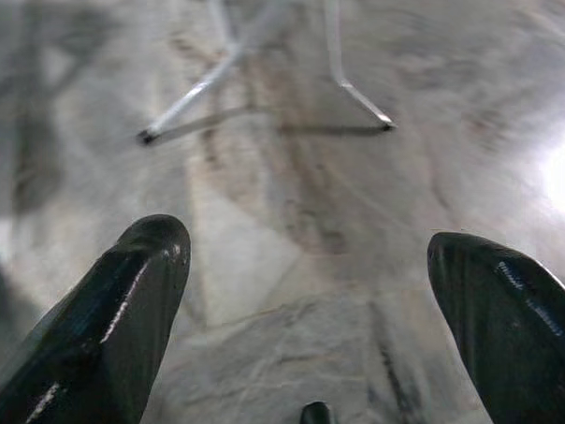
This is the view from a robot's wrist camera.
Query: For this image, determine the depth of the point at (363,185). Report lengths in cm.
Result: Approximately 92.5 cm
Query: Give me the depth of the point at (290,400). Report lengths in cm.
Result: Approximately 69.3 cm
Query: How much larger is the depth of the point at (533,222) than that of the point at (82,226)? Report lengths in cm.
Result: Approximately 29.8 cm
